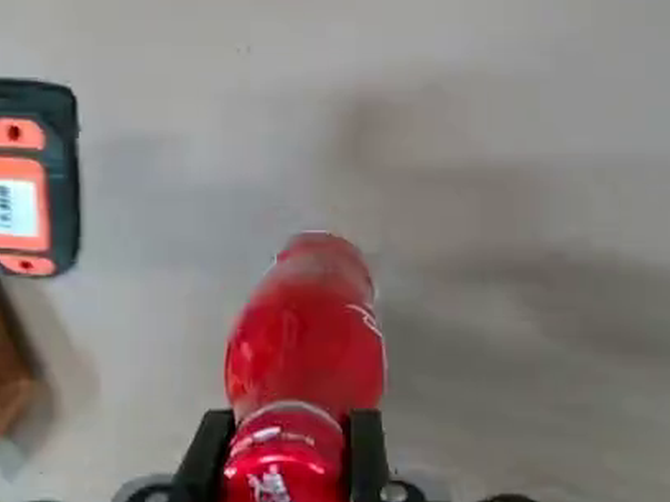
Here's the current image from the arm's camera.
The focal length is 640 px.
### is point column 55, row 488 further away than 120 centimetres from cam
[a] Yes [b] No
[b] No

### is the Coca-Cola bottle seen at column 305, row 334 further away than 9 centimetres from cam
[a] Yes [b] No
[a] Yes

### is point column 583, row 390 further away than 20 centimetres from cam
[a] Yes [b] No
[a] Yes

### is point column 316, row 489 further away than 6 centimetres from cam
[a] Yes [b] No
[a] Yes

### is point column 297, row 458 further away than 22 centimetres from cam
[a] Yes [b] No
[b] No

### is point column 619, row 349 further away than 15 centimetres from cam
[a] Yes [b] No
[a] Yes

